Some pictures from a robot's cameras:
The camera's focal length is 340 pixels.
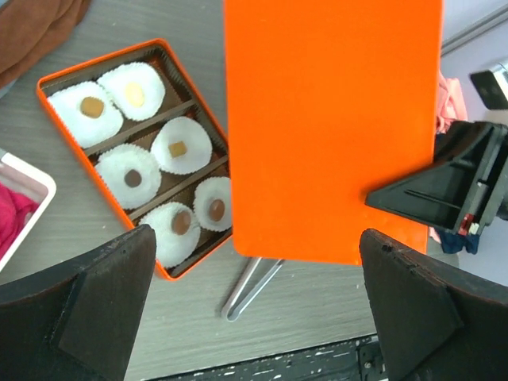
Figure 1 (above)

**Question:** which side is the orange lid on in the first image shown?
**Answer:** right

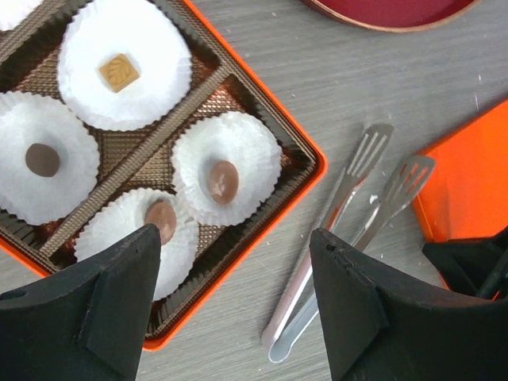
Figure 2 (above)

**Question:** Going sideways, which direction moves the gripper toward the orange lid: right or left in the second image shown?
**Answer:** right

